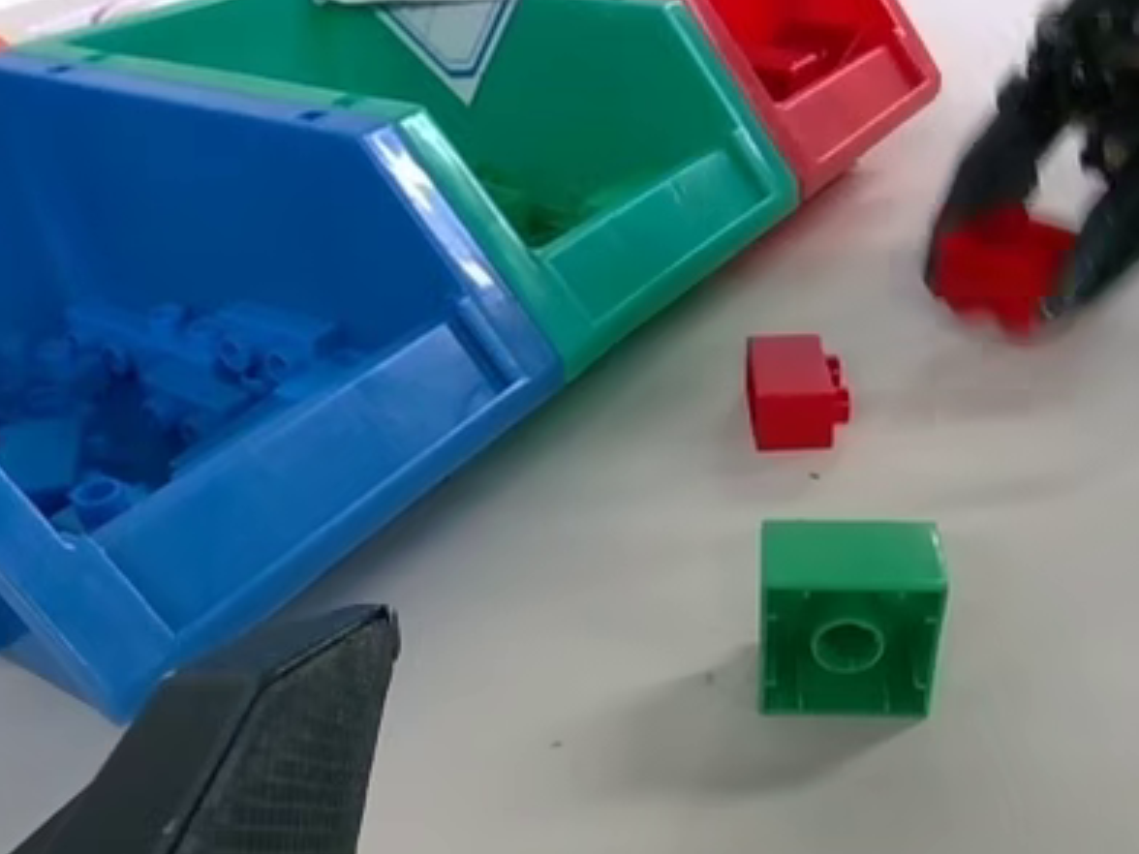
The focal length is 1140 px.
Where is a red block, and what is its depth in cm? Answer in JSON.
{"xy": [797, 384], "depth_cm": 28.3}
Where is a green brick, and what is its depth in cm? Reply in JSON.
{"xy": [855, 591], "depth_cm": 19.8}
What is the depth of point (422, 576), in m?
0.251
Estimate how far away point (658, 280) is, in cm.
29.5
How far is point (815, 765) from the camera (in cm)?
20.6
